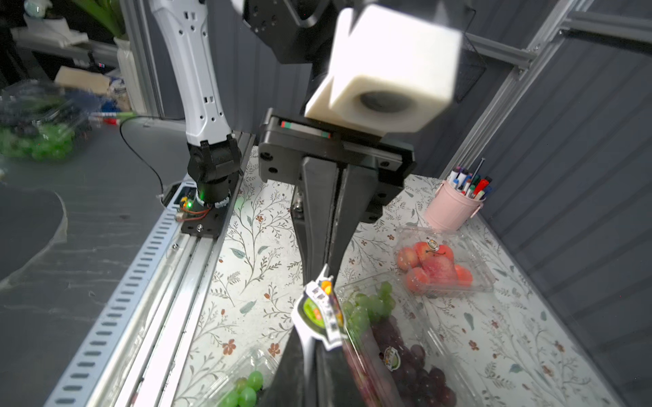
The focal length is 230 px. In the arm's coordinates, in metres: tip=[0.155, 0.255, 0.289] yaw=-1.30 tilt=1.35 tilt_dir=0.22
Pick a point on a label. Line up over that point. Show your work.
Label: at (390, 356)
Going straight down, the gripper lands at: (317, 329)
Offset right in the image ≈ 0.133 m
Offset up in the image ≈ 0.058 m, after correcting for the viewing angle (in raw pixels, the point is below the landing spot)
Image right, in the arm's axes = (cos(yaw), sin(yaw)) = (cos(-1.30), sin(-1.30)) = (0.267, -0.964)
Image up, in the arm's axes = (-sin(yaw), cos(yaw)) = (0.964, 0.267)
Move = offset right · image right + offset up · image up = 0.133 · (0.267, -0.964) + 0.058 · (0.964, 0.267) = (0.091, -0.113) m
Goal = tip + move = (0.155, 0.255) + (0.091, -0.113) = (0.246, 0.142) m
Distance to move = √(0.091² + (-0.113)²) = 0.145 m
Lined up to begin with (within 0.02 m)? 0.145 ≥ 0.02, so no
